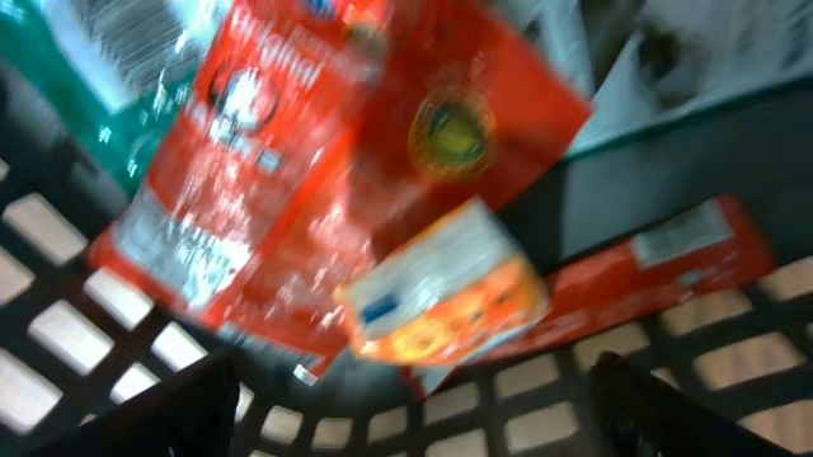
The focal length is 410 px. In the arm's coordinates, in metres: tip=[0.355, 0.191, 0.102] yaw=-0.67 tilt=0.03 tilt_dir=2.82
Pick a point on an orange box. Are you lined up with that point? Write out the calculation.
Orange box: pixel (443, 286)
Going straight down, the gripper lands at: (408, 323)
Gap right in the picture ≈ 0.009 m
Gap up in the picture ≈ 0.010 m
Picture right, in the arm's axes = (cos(yaw), sin(yaw)) = (cos(-0.67), sin(-0.67)) = (0.784, -0.621)
Picture up, in the arm's axes = (-sin(yaw), cos(yaw)) = (0.621, 0.784)
Move = gap right × picture right + gap up × picture up = 0.009 × (0.784, -0.621) + 0.010 × (0.621, 0.784) = (0.013, 0.002) m
Target = tip + move = (0.355, 0.191) + (0.013, 0.002) = (0.368, 0.193) m
Length of the move = √(0.013² + 0.002²) = 0.013 m
Lined up (within 0.02 m)? 0.013 < 0.02, so yes
